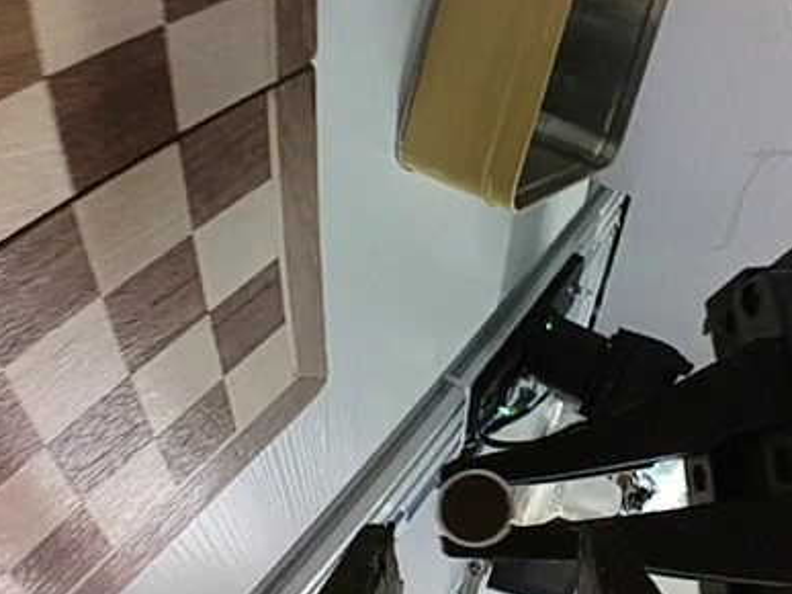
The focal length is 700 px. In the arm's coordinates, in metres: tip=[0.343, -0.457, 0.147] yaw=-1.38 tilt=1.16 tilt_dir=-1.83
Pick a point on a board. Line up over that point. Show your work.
Board: at (93, 277)
Going straight down, the gripper lands at: (31, 277)
Offset right in the image ~ 0.012 m
Offset up in the image ~ -0.013 m
Image right, in the arm's axes = (cos(yaw), sin(yaw)) = (cos(-1.38), sin(-1.38)) = (0.190, -0.982)
Image up, in the arm's axes = (-sin(yaw), cos(yaw)) = (0.982, 0.190)
Move = offset right * image right + offset up * image up = 0.012 * (0.190, -0.982) + (-0.013) * (0.982, 0.190) = (-0.010, -0.014) m
New position = tip + move = (0.343, -0.457) + (-0.010, -0.014) = (0.333, -0.471) m
Length of the move = sqrt((-0.010)**2 + (-0.014)**2) = 0.017 m
Lined up before moving (within 0.02 m)? 0.017 < 0.02, so yes
